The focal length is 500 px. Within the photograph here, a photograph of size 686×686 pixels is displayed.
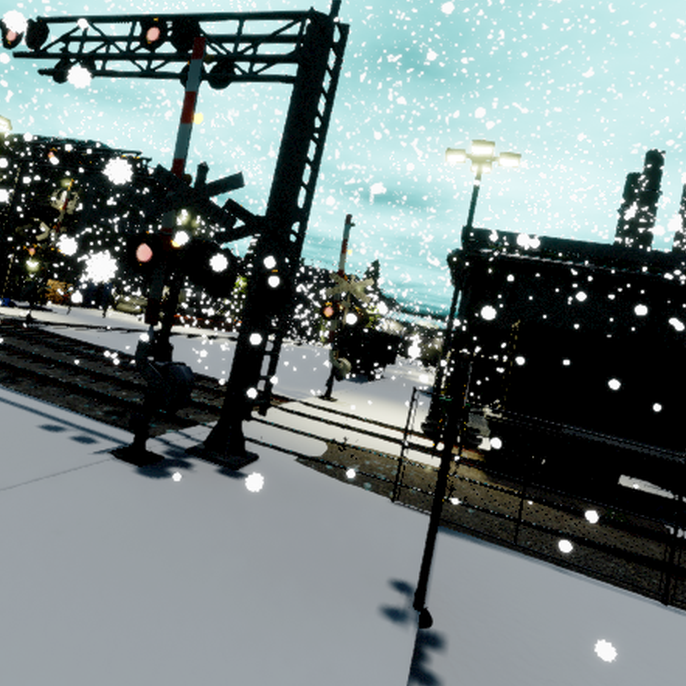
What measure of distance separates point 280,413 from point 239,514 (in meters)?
7.98

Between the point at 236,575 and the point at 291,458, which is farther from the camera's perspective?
the point at 291,458

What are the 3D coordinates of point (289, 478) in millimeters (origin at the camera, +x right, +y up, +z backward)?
(-1024, -2397, -9303)

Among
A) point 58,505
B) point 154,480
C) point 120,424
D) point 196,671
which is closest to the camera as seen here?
point 196,671

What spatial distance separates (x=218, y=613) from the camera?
485 centimetres

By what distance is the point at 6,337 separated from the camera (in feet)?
58.7

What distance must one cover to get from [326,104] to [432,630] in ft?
29.3

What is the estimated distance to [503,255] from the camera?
29769 millimetres

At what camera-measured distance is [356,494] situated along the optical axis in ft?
30.9

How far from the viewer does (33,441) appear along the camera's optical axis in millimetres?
8560

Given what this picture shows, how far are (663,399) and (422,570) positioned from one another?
1016 cm

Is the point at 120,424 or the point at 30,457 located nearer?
the point at 30,457

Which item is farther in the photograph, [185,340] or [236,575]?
[185,340]

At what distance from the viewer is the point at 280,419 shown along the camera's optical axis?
46.7ft

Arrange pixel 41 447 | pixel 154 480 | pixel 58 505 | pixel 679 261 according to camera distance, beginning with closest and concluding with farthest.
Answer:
pixel 58 505 → pixel 154 480 → pixel 41 447 → pixel 679 261

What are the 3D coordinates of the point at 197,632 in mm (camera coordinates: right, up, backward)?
(-1281, -2460, -4506)

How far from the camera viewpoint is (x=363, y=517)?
27.4 feet

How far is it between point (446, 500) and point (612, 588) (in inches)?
103

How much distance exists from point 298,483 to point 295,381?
1720cm

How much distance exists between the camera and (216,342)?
130 ft

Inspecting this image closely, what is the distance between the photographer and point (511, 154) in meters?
16.9

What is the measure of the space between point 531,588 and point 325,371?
28066 mm

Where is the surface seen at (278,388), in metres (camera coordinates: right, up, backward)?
(-2.94, -1.90, -22.07)
